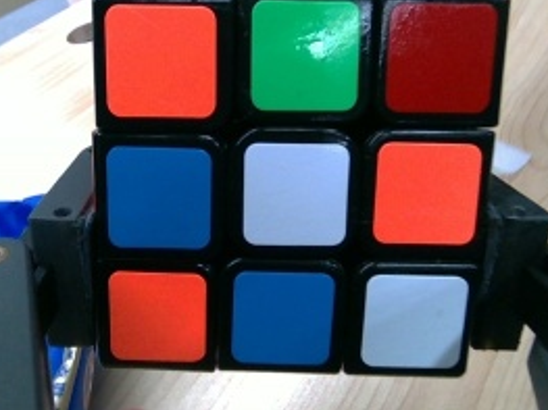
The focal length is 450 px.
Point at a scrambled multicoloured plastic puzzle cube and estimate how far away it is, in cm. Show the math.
Pixel: (296, 100)
Edge pixels: (95, 174), (486, 182)
Size in pixels = sqrt((486 - 95)**2 + (182 - 174)**2) = 391 px
True size ~ 6.2 cm
Distance from the camera = focal length * true size / size in pixels = 450 * 6.2 / 391 = 7.1 cm
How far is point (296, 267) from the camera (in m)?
0.07
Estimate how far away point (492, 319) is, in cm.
7.4
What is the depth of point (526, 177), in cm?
21.3
